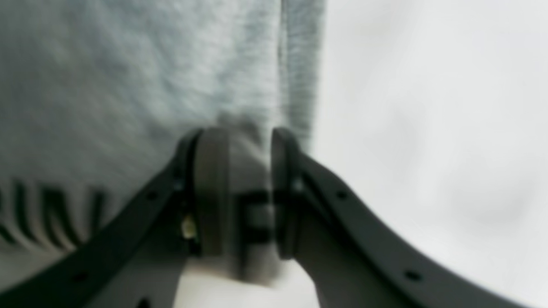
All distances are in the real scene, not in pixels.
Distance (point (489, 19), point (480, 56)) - 1.7 centimeters.
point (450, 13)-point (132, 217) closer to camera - Point (132, 217).
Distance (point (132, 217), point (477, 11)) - 16.8 centimeters.
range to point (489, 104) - 14.7 centimeters.
